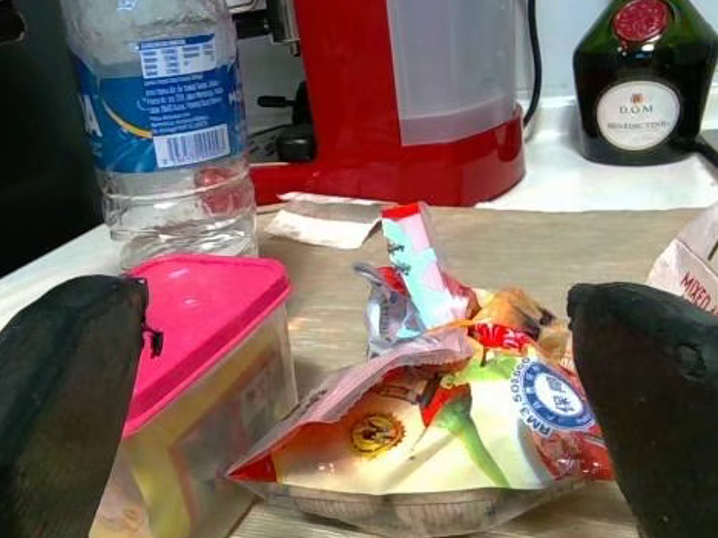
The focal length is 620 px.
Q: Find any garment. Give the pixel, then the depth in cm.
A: This photo doesn't show any garment.
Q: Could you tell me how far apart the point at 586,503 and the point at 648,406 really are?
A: 11.6 centimeters
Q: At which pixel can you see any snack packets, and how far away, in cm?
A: 436,411, 17.7 centimeters
